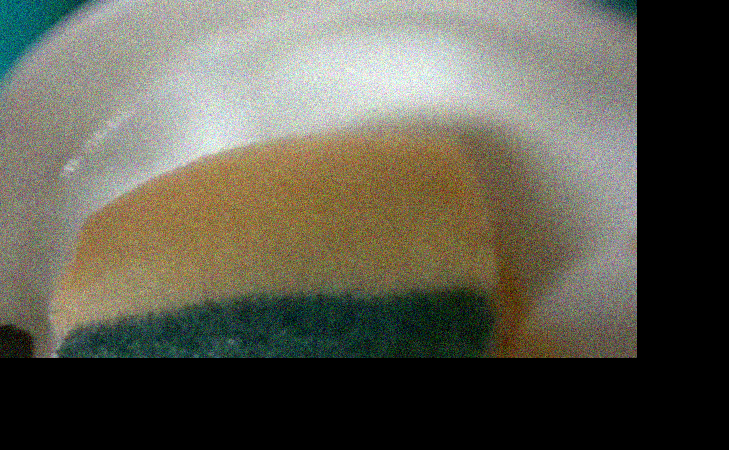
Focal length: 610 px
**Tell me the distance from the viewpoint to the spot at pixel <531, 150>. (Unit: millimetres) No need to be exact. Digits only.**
91

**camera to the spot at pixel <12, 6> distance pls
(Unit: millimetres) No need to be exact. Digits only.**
197

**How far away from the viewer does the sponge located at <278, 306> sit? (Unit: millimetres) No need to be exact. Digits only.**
66

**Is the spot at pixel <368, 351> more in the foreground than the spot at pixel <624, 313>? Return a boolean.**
true

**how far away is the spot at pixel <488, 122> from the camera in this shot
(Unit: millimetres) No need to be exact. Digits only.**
93

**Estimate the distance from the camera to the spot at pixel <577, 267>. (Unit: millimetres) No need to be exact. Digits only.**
92

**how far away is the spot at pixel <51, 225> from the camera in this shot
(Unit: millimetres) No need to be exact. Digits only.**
145

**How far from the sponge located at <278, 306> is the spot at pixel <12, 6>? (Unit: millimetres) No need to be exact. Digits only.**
174

